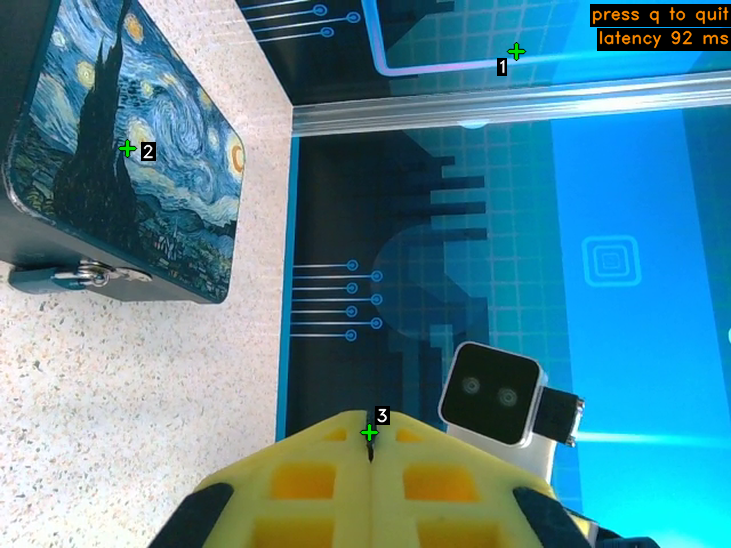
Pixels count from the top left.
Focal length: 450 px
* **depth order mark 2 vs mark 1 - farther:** mark 1
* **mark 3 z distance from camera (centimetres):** 7.9
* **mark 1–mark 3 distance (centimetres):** 67.4
